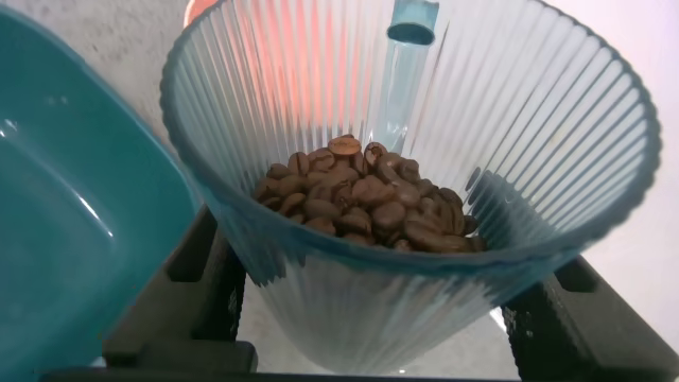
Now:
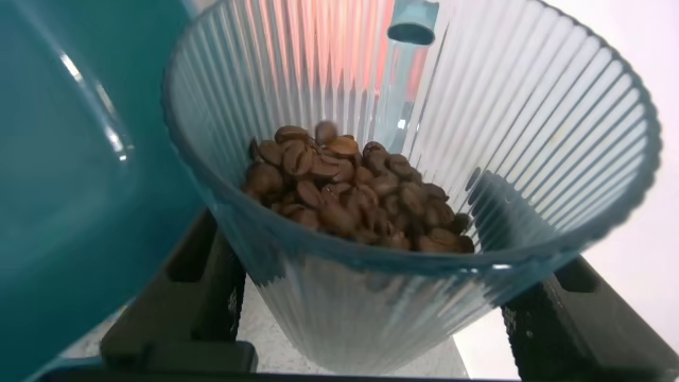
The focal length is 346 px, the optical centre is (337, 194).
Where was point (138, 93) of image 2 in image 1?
[112, 183]
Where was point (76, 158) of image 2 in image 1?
[77, 246]
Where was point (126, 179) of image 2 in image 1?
[119, 253]
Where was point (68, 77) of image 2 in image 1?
[61, 185]
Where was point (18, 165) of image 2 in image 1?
[33, 261]
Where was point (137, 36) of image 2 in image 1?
[98, 140]
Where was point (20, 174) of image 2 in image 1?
[35, 268]
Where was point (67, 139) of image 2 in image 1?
[68, 232]
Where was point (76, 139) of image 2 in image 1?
[75, 231]
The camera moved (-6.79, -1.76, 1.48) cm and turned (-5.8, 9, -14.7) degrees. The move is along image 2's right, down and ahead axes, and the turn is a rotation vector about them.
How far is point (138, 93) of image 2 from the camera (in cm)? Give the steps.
Match in image 1: (112, 183)
Lens distortion: small
Without the rotation = (112, 183) rotated by (5.8, -9, 14.7) degrees = (37, 71)
Shift in x = 37 - 138 = -101 px
Pixels from centre = 37 - 337 = -300 px
Depth = (focal length * move right - pixels from centre * move ahead) / shift = (346 * (-6.79) - (-300) * 1.48) / (-101) = (-2349.34 - (-444)) / (-101) = -1905.34 / (-101) = 18.9 cm
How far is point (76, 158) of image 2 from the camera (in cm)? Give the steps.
Match in image 1: (77, 246)
Lens distortion: small
Without the rotation = (77, 246) rotated by (5.8, -9, 14.7) degrees = (-21, 131)
Shift in x = -21 - 76 = -97 px
Pixels from centre = -21 - 337 = -358 px
Depth = (focal length * move right - pixels from centre * move ahead) / shift = (346 * (-6.79) - (-358) * 1.48) / (-97) = (-2349.34 - (-529.84)) / (-97) = -1819.5 / (-97) = 18.8 cm
